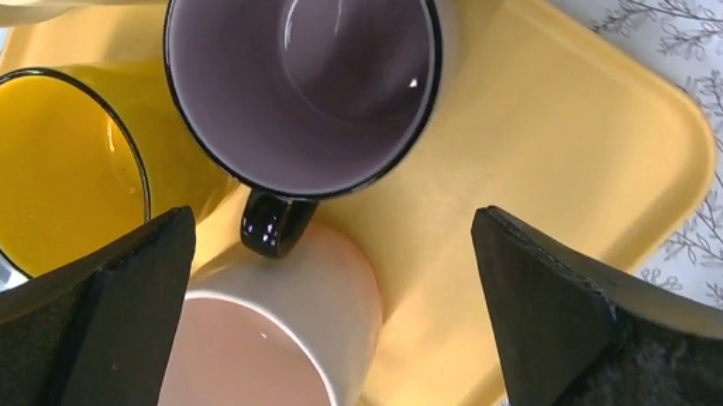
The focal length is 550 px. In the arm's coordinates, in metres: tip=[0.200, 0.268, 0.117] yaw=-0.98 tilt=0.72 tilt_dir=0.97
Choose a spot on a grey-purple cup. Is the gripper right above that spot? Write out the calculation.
Grey-purple cup: at (305, 34)
Going straight down, the gripper lands at: (355, 197)
Gap right in the picture ≈ -0.046 m
Gap up in the picture ≈ 0.048 m
Picture right, in the arm's axes = (cos(yaw), sin(yaw)) = (cos(-0.98), sin(-0.98)) = (0.557, -0.830)
Picture up, in the arm's axes = (-sin(yaw), cos(yaw)) = (0.830, 0.557)
Move = gap right * picture right + gap up * picture up = -0.046 * (0.557, -0.830) + 0.048 * (0.830, 0.557) = (0.014, 0.065) m
New position = tip + move = (0.200, 0.268) + (0.014, 0.065) = (0.214, 0.333) m
Distance to move = sqrt(0.014^2 + 0.065^2) = 0.066 m
Lined up (within 0.02 m)? 0.066 >= 0.02, so no
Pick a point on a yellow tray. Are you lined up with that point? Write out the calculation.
Yellow tray: at (554, 130)
Going straight down, the gripper lands at: (355, 197)
Gap right in the picture ≈ 0.060 m
Gap up in the picture ≈ 0.009 m
Picture right, in the arm's axes = (cos(yaw), sin(yaw)) = (cos(-0.98), sin(-0.98)) = (0.557, -0.830)
Picture up, in the arm's axes = (-sin(yaw), cos(yaw)) = (0.830, 0.557)
Move = gap right * picture right + gap up * picture up = 0.060 * (0.557, -0.830) + 0.009 * (0.830, 0.557) = (0.041, -0.045) m
New position = tip + move = (0.200, 0.268) + (0.041, -0.045) = (0.241, 0.223) m
Distance to move = sqrt(0.041^2 + (-0.045)^2) = 0.061 m
Lined up (within 0.02 m)? 0.061 >= 0.02, so no
